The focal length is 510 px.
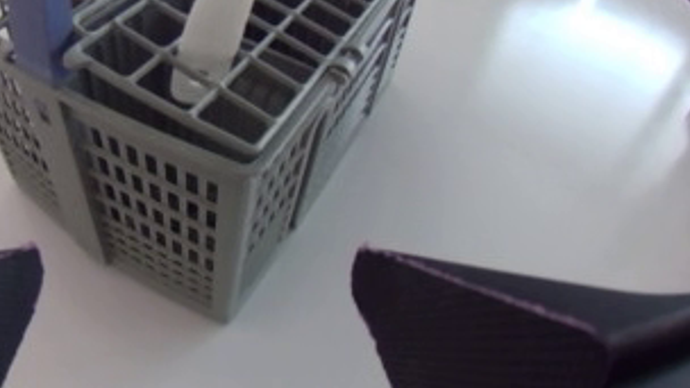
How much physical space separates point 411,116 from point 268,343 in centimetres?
17.5

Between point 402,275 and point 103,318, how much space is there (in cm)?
16.7

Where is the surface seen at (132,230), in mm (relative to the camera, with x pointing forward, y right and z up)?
(183, -79, -15)

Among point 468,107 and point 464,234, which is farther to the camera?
point 468,107

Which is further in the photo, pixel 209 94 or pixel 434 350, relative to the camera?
pixel 209 94

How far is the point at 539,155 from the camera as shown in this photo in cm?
33.7

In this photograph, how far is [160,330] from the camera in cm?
21.2

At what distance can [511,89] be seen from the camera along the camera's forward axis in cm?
37.3

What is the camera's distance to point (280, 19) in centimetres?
17.1

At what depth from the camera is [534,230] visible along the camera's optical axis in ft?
0.974

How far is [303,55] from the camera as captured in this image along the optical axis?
0.158 m

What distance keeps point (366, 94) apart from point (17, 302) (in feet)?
0.694

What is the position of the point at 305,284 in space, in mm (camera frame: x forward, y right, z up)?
(243, -18, -43)

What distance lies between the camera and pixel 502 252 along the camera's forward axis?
0.924 ft

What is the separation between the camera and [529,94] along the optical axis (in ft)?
1.233

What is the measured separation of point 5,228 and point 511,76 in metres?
0.361

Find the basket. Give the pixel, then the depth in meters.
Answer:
(198, 82), 0.140 meters

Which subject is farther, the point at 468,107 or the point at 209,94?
the point at 468,107
